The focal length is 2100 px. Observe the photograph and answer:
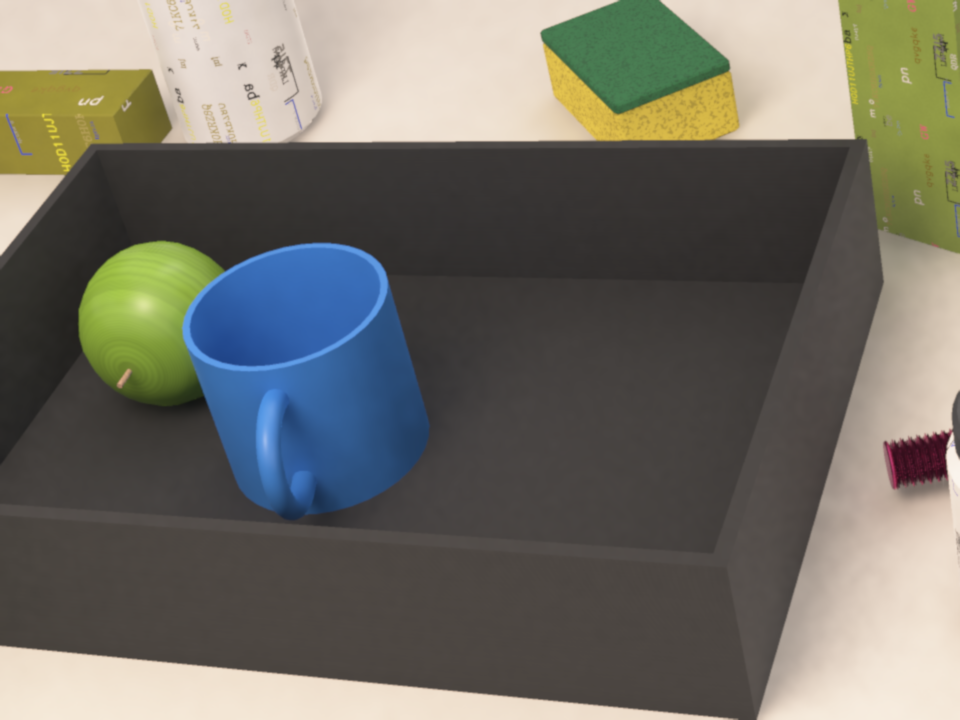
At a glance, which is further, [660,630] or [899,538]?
[899,538]

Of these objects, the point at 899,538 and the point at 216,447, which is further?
the point at 216,447

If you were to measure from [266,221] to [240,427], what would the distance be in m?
0.180

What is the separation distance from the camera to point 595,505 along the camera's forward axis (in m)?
0.845

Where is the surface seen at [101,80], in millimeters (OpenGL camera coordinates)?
(-208, 154, -1155)

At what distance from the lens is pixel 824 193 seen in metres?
0.900

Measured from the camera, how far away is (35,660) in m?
0.847

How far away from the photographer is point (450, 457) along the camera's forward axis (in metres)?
0.889

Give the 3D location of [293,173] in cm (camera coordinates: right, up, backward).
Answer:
(-8.8, 8.8, -98.8)

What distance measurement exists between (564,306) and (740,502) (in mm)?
254

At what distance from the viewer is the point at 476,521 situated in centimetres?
85.3

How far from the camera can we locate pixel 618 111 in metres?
1.019

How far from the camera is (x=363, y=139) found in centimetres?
112.4

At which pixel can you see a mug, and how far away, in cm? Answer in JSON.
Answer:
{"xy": [315, 402], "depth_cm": 84.4}

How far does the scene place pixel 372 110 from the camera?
3.762ft

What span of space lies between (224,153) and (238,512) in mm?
193

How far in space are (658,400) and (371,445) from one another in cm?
12.4

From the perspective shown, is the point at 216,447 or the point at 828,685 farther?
the point at 216,447
